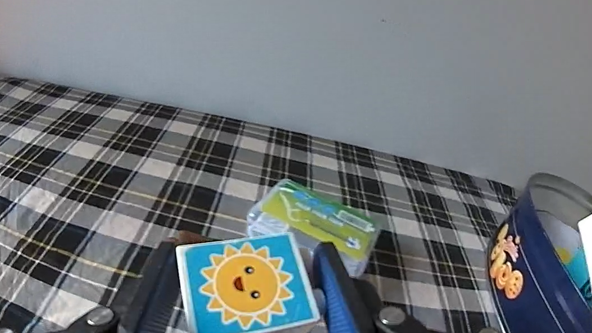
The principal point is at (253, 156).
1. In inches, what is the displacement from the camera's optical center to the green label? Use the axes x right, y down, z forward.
(1.6, 1.2, 8.4)
